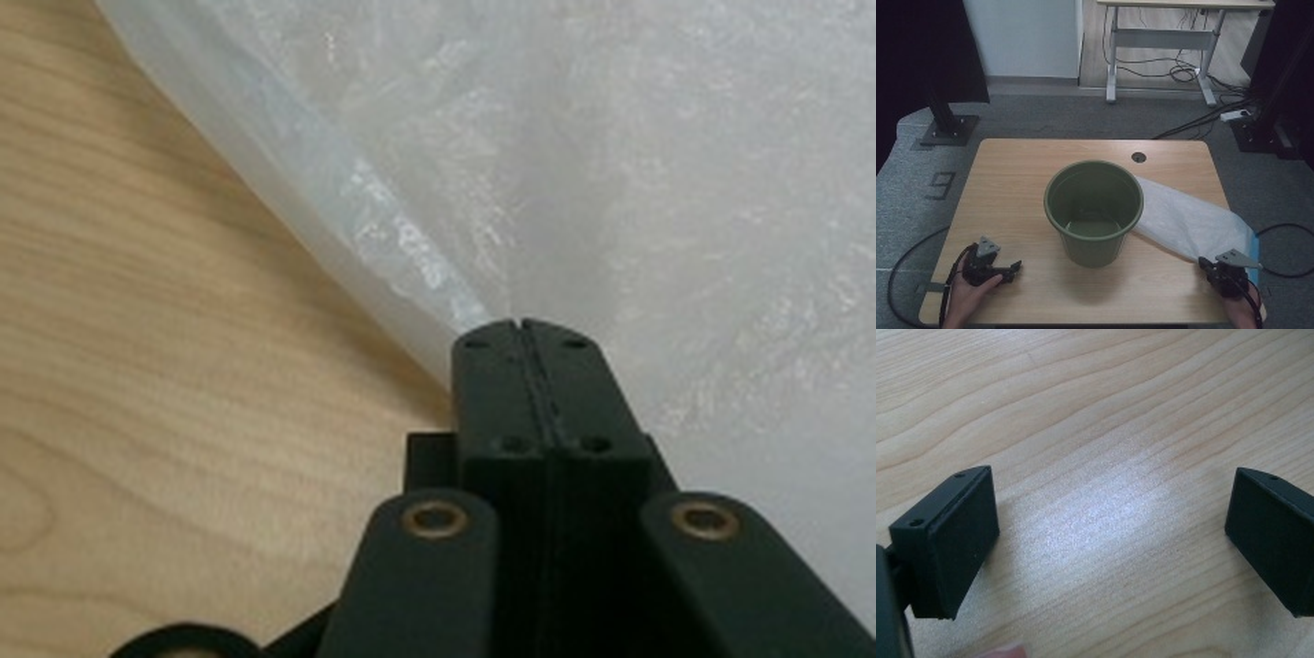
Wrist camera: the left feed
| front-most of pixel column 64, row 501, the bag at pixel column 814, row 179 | Pixel column 64, row 501. |
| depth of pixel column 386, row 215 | 13 centimeters. |
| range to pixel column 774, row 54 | 18 centimeters. |
